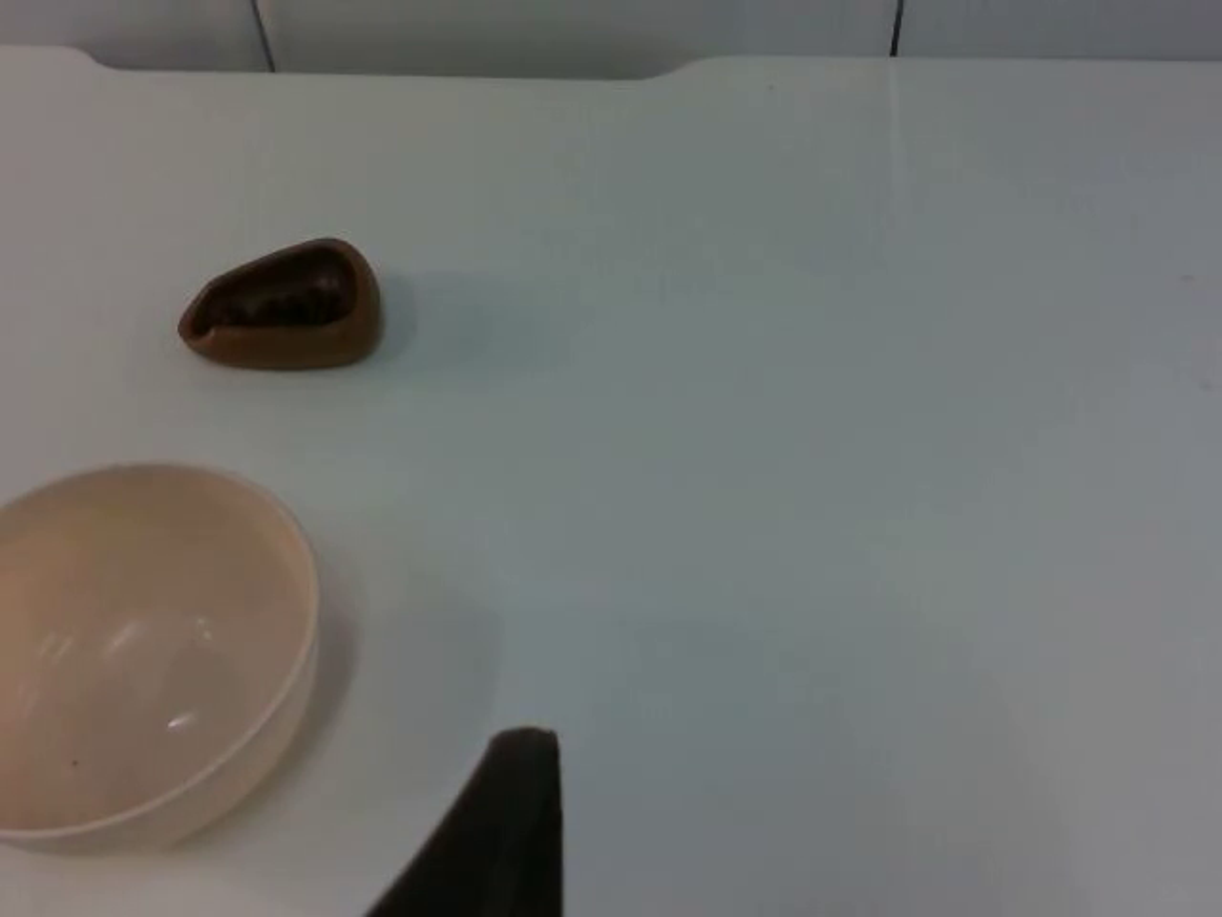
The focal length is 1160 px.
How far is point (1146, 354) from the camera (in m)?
0.550
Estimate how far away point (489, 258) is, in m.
0.614
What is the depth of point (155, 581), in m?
0.459
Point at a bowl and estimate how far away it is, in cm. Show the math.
Position in the image: (144, 648)
Opposite edges: (160, 465), (160, 845)
Apparent size = 845 - 465 = 380 px
True size ≈ 13.8 cm
Distance from the camera = focal length · true size / apparent size = 1160 · 13.8 / 380 = 42.1 cm
